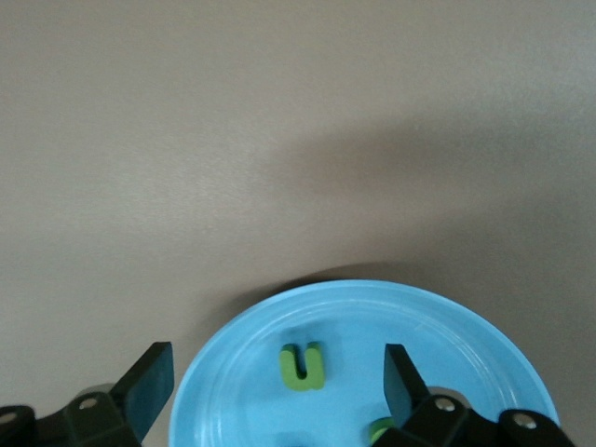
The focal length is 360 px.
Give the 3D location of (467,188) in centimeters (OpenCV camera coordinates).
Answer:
(8.5, -2.0, 18.4)

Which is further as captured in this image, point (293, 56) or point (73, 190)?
point (73, 190)

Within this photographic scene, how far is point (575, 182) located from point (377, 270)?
108 millimetres

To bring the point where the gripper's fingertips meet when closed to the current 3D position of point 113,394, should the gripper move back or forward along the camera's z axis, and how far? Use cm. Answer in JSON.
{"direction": "back", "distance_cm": 5.0}

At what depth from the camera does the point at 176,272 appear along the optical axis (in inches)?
8.09

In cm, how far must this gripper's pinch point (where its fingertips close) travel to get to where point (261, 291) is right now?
4.8

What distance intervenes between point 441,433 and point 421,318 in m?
0.100

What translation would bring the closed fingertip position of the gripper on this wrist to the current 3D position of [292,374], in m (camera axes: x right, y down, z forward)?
(0.006, 0.016, 0.028)

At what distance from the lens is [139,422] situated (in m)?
0.120

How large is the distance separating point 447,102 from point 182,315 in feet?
0.604

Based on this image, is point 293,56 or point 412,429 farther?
point 293,56

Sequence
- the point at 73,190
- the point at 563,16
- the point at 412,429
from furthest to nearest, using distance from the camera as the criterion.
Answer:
1. the point at 73,190
2. the point at 563,16
3. the point at 412,429

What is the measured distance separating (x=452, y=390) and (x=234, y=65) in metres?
0.206

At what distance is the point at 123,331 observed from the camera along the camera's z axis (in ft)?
0.703

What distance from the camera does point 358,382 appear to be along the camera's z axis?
0.200 metres

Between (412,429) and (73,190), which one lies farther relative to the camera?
(73,190)

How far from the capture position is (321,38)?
0.589ft

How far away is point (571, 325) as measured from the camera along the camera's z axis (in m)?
0.189

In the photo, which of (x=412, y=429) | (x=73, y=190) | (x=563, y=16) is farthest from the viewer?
(x=73, y=190)

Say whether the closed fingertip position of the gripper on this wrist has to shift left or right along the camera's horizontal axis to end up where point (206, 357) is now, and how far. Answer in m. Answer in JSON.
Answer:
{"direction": "left", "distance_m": 0.038}

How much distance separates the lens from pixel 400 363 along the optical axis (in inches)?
5.14

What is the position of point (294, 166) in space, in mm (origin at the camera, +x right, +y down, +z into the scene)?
(-3, -32, 190)

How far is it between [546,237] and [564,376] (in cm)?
7.8

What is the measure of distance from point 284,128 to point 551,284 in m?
0.162

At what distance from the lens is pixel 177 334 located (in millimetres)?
211

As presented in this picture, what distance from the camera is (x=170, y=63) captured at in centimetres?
18.8

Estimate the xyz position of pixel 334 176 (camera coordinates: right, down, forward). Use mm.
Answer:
(18, -27, 189)
